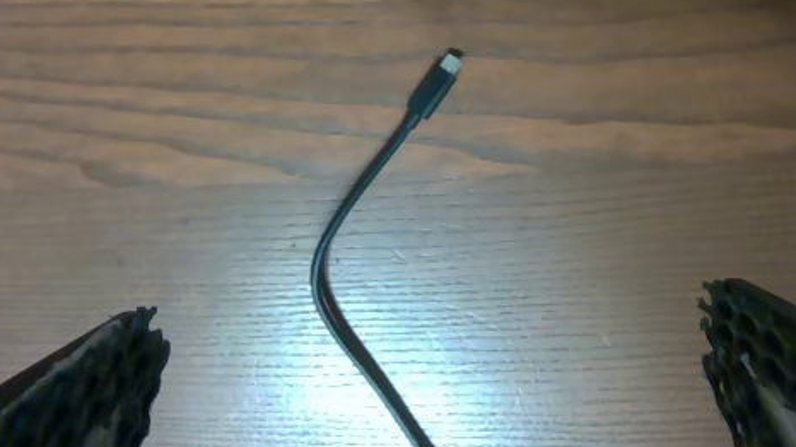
the charger at (383, 166) horizontal side vs hand: left
forward gap from the gripper tips along the gripper's pointing direction to the charger at (383, 166) (meters): 0.148
